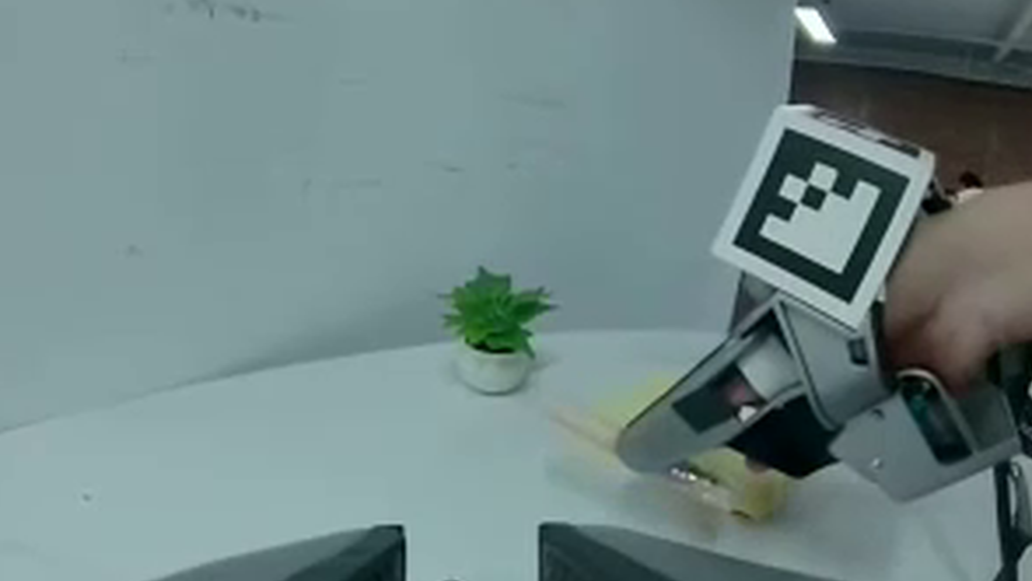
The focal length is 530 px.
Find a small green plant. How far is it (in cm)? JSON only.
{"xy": [488, 316], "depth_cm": 44.0}
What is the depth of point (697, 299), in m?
1.307
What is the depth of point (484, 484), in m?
0.342
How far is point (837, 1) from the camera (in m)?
3.450
